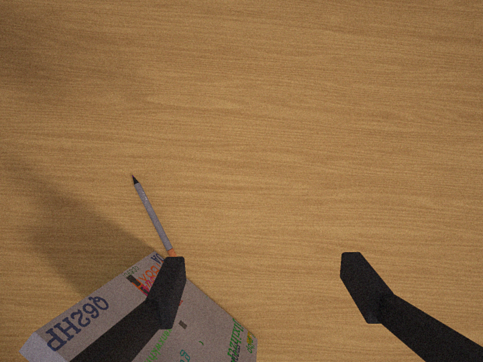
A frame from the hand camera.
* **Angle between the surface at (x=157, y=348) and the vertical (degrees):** 15
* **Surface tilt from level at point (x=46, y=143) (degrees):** 0
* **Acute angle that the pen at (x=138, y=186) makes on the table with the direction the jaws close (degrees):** 63
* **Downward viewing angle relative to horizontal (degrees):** 79
